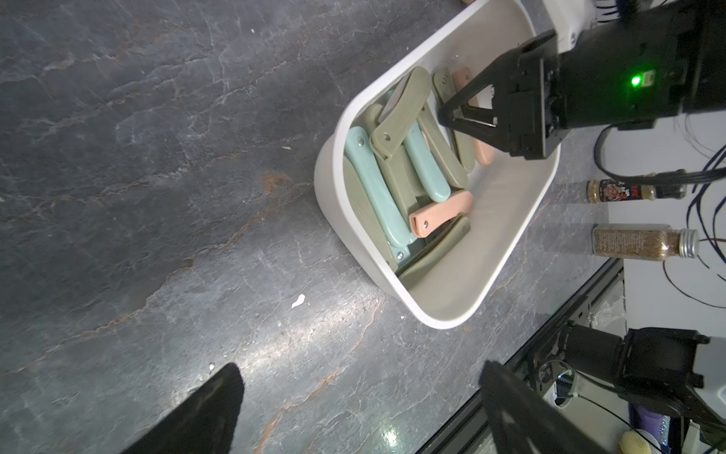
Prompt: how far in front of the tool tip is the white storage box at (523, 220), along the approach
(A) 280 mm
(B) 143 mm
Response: (B)

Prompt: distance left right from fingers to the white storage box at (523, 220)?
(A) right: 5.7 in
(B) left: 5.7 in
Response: (A)

